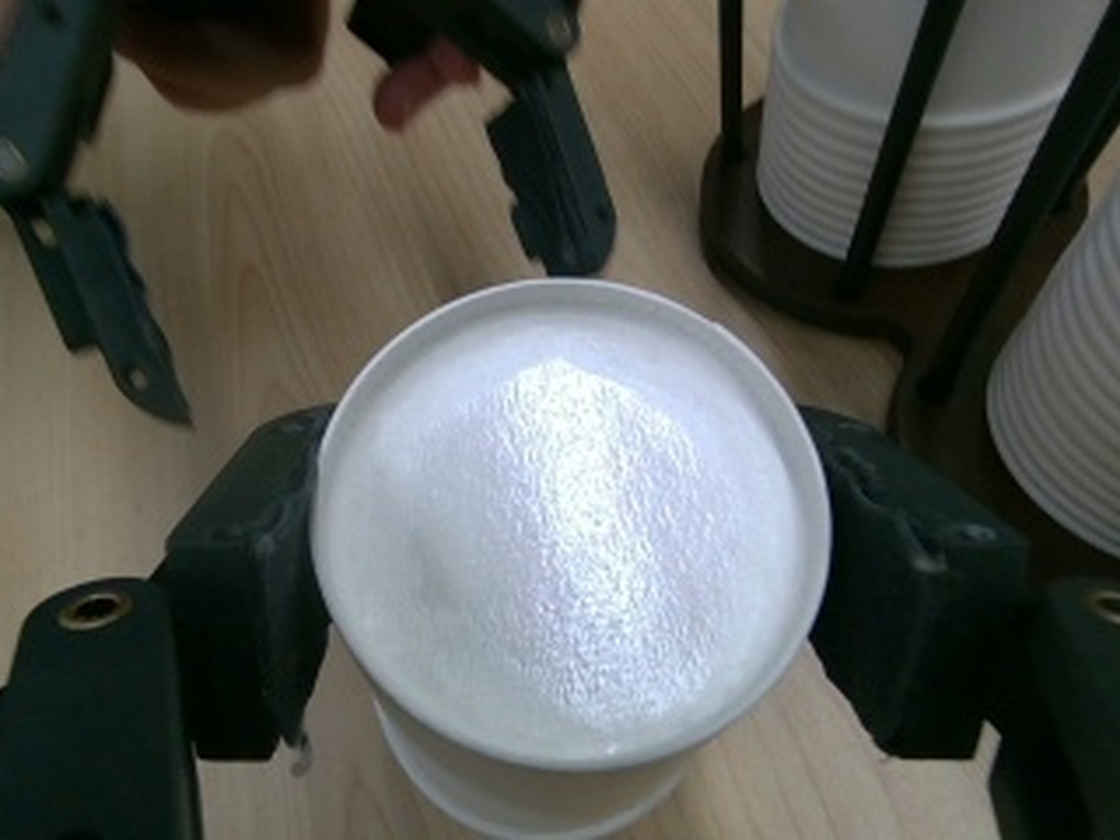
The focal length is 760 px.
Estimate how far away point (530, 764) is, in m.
0.070
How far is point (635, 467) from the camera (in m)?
0.084
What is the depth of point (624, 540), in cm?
8.0
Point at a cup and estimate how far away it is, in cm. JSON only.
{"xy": [572, 523], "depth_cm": 8.1}
